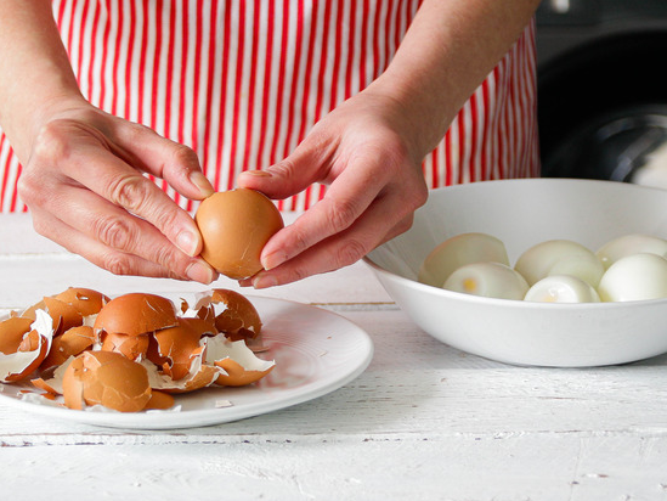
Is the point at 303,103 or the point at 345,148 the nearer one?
the point at 345,148

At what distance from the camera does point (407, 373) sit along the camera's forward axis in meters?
0.73

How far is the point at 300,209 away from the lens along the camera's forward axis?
129 centimetres

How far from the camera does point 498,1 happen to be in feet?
3.33

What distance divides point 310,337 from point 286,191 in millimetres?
117

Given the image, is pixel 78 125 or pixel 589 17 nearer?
pixel 78 125

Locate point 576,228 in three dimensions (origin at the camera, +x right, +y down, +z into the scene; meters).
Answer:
(0.25, -0.02, 0.97)

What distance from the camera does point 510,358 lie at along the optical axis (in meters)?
0.72

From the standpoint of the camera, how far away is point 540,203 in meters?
0.98

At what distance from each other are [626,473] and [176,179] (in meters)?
0.39

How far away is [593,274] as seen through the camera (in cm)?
78

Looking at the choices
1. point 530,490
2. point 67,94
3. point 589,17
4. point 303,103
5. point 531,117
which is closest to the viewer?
point 530,490

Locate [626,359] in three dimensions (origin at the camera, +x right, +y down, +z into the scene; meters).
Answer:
(0.22, 0.08, 0.72)

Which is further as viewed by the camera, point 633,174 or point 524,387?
point 633,174

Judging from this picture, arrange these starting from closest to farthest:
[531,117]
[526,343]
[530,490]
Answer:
[530,490] < [526,343] < [531,117]

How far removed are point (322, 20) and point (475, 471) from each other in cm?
76

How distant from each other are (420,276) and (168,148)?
0.25 meters

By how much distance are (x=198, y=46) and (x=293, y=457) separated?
732 millimetres

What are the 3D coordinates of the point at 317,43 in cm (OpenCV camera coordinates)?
(-2, -27, 122)

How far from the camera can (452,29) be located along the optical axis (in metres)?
0.95

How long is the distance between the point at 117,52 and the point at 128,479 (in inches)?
30.2

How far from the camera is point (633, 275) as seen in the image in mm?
724

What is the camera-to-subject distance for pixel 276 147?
1.26 meters
